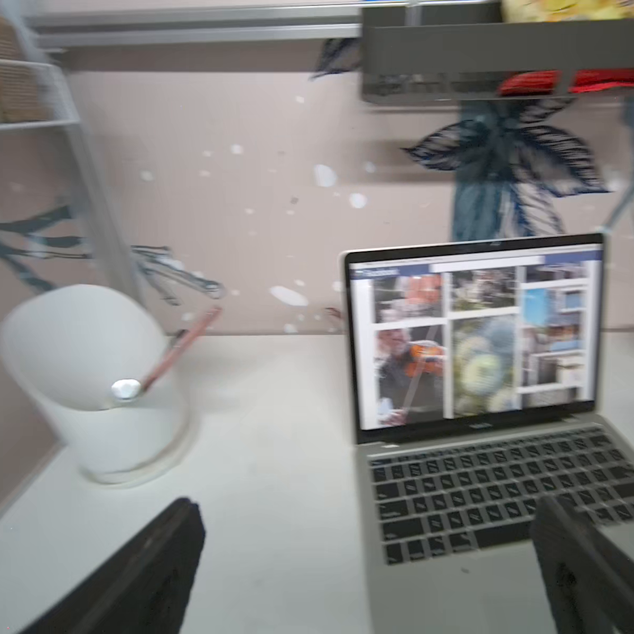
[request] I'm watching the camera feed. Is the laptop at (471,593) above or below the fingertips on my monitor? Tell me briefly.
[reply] In the camera image, the laptop at (471,593) is below the fingertips.
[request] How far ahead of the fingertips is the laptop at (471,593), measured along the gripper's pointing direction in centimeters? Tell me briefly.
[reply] 9.8 cm.
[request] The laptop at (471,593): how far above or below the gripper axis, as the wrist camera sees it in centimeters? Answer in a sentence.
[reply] I'd say 23.4 cm down.
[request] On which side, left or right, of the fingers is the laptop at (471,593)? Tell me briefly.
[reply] My answer: right.
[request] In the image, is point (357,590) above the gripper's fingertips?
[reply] No.
